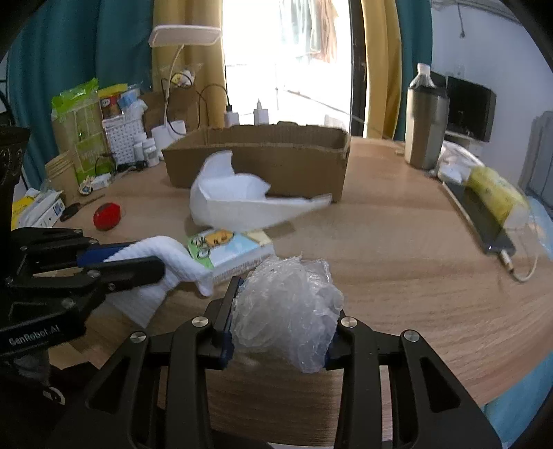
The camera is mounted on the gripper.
> Where along the depth axis is the colourful tissue pack @ 228,249, counting from the camera (millimeters)?
165 mm.
> how far between the open cardboard box @ 263,162 and the colourful tissue pack @ 228,249
(in millimeters)
121 mm.
> How far does the camera sit from the point at 115,307 (millimeters)?
110 mm.
> Which has the larger distance to the camera, the red soft ball @ 107,216 or the point at 94,249?
The red soft ball @ 107,216.
> I want to know how far the red soft ball @ 107,216 is from the point at 94,249. (in millimeters)
167 mm.
> Which one is deeper in the image, the point at 113,304 or the point at 426,103?
The point at 426,103.
